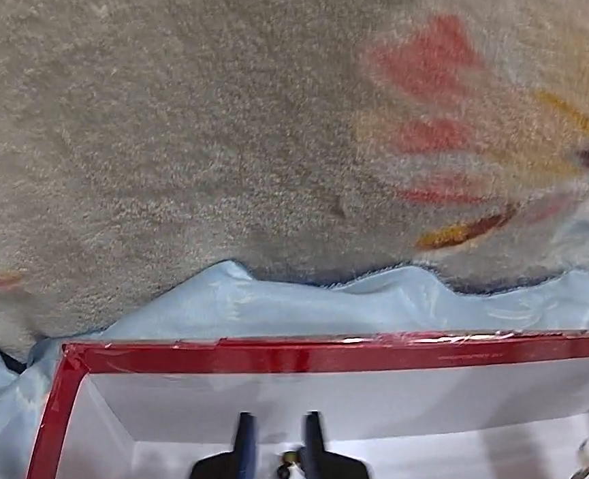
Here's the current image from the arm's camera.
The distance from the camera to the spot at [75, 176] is 16.3 cm.
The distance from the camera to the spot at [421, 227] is 20.7 cm.
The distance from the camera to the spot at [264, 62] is 14.0 cm.
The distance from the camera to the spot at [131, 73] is 13.6 cm.
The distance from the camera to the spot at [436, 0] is 12.2 cm.
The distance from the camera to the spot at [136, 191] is 17.7 cm.
